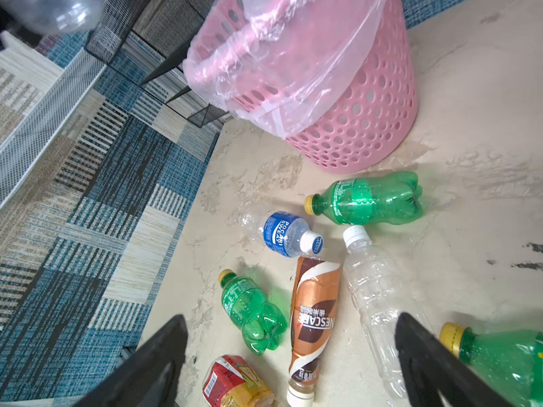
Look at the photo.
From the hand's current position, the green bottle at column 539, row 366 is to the right.
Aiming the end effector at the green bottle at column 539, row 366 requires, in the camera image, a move down.
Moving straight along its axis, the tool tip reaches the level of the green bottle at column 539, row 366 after 28 millimeters.
